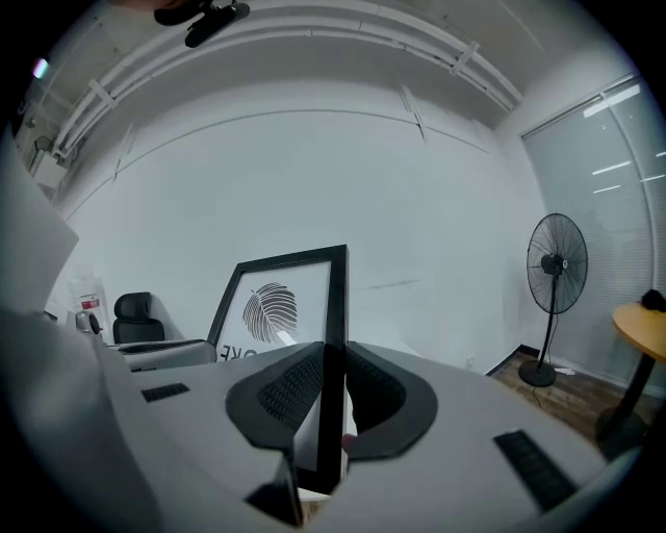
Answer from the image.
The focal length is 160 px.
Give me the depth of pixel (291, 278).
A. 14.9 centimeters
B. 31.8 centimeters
A
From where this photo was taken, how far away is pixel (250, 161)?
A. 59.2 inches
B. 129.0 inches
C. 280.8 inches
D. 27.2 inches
D
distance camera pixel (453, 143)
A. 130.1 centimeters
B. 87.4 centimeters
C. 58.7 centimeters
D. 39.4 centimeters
B
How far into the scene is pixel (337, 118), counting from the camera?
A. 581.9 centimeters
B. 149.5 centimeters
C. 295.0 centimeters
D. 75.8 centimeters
D
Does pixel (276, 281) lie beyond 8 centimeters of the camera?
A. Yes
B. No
A
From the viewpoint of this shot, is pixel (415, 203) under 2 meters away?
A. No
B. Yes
B
